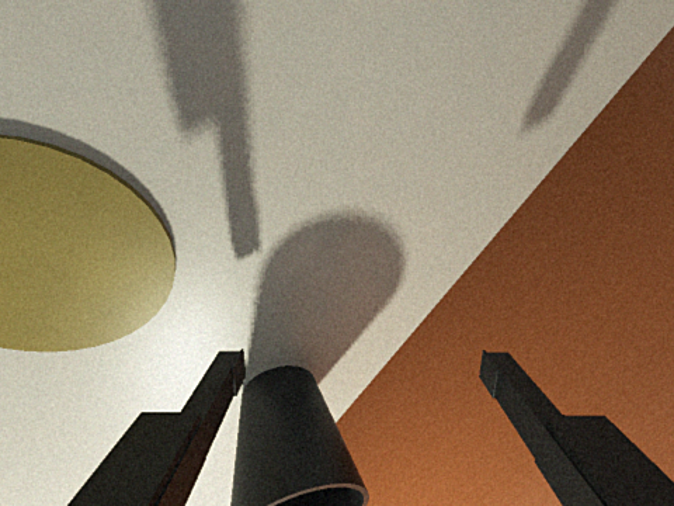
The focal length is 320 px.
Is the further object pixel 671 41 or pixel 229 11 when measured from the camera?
pixel 671 41

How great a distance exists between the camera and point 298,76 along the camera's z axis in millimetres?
124

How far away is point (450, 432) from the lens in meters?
0.500

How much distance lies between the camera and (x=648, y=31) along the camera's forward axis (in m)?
0.158

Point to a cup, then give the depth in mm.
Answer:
[291, 446], 161 mm

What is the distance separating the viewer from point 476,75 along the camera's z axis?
144 mm

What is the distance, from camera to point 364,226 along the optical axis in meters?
0.170

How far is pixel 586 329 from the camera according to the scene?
0.402 metres

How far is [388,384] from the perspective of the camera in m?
0.631

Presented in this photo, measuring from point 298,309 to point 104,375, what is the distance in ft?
0.352

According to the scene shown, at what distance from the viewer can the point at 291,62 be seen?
0.121 meters

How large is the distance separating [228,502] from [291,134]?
0.316 m

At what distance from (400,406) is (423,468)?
100mm

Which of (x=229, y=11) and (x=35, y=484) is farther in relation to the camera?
(x=35, y=484)

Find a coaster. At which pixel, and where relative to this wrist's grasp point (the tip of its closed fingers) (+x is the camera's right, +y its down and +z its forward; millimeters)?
(21, 243), offset (-131, -54, -26)

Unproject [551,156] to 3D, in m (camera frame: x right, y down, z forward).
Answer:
(0.120, -0.054, 0.182)

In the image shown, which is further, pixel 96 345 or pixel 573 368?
pixel 573 368

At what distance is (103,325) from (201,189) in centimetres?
8.2

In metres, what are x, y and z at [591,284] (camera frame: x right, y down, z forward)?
(0.324, 0.040, 0.412)
